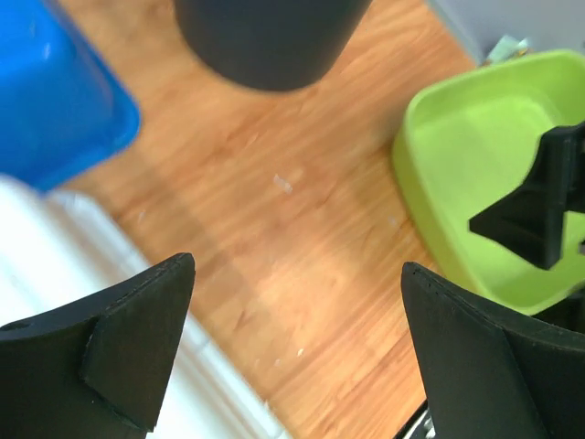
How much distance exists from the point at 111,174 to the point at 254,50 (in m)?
0.196

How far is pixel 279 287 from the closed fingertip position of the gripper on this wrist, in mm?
244

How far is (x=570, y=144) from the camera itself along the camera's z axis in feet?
0.703

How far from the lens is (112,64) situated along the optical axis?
1.287 ft

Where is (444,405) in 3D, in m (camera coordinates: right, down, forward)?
(0.043, 0.054, 0.104)

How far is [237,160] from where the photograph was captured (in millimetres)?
407

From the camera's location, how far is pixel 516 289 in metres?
0.441

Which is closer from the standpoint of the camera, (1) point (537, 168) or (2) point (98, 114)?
(1) point (537, 168)

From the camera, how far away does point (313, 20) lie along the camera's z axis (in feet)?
1.090

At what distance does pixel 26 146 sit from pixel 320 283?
30.4 centimetres

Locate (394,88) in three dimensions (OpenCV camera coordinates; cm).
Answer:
(13.4, -18.6, 49.3)

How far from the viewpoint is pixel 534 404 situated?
6.5cm

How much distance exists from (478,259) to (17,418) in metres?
0.489

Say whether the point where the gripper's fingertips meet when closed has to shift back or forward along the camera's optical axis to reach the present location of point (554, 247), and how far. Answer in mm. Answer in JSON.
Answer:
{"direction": "forward", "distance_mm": 103}

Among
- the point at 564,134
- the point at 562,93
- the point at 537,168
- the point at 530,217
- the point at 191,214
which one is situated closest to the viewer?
the point at 564,134

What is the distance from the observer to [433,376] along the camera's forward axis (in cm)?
11.2

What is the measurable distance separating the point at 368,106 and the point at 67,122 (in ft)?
1.133

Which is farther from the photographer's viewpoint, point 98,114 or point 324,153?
point 324,153

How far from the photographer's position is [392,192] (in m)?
0.453

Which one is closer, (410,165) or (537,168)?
(537,168)

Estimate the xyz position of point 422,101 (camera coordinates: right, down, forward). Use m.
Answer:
(0.143, -0.140, 0.409)

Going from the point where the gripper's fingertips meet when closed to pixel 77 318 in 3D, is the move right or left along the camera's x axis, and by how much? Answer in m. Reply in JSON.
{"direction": "left", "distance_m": 0.049}

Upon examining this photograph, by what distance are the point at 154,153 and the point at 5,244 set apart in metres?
0.201

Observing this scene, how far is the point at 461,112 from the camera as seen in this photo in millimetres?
508

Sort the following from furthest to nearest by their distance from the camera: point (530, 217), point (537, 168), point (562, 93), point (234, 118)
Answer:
point (562, 93)
point (234, 118)
point (530, 217)
point (537, 168)

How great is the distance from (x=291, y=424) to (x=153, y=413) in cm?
28.9

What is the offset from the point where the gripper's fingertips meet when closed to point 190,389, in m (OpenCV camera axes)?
(-0.070, 0.091, 0.083)
